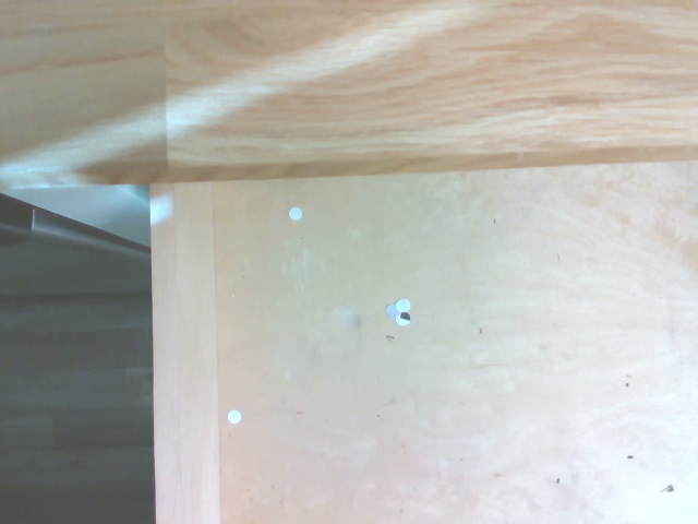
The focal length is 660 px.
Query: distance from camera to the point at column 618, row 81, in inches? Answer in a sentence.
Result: From where the picture was taken, the point at column 618, row 81 is about 8.5 in away.
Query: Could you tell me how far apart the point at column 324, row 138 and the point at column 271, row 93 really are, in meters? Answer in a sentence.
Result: distance from the point at column 324, row 138 to the point at column 271, row 93 is roughly 0.023 m
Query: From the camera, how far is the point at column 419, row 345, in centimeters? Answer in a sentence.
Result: In camera coordinates, the point at column 419, row 345 has a depth of 40.5 cm.
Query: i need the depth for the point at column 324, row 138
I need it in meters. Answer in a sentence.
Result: The distance from the camera to the point at column 324, row 138 is 0.217 m.
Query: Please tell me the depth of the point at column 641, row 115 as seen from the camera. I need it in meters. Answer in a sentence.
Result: From where the picture was taken, the point at column 641, row 115 is about 0.216 m away.
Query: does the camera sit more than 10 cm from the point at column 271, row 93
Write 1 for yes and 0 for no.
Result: 1
